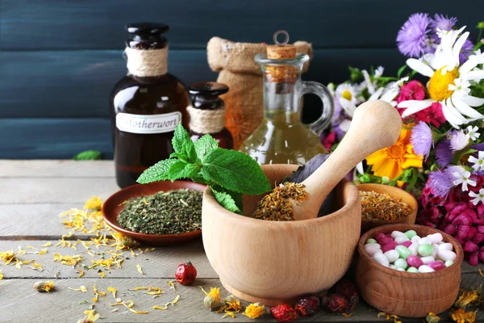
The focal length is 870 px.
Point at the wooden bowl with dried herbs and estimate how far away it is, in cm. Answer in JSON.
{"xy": [157, 211], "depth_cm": 70.5}
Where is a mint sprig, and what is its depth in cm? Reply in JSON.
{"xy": [210, 169], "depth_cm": 60.7}
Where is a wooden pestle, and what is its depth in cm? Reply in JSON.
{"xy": [351, 153], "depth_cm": 61.0}
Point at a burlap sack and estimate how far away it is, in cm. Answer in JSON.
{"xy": [242, 82], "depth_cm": 83.2}
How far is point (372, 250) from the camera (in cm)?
60.5
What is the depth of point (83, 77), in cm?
90.7
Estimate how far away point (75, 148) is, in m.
0.945
